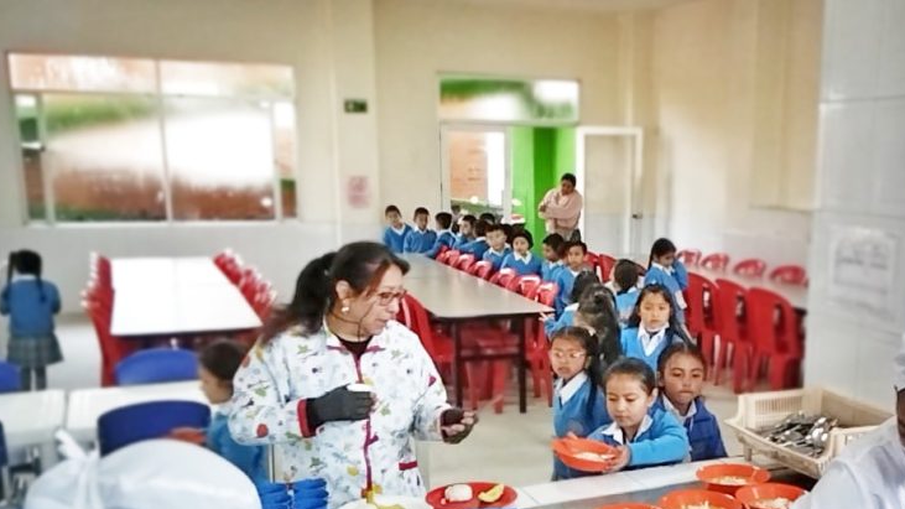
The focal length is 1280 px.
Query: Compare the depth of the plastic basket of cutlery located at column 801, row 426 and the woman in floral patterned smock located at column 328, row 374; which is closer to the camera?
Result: woman in floral patterned smock
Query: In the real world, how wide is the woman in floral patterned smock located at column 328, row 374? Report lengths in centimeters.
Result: 46.2
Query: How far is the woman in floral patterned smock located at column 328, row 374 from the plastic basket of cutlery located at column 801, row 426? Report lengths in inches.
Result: 56.5
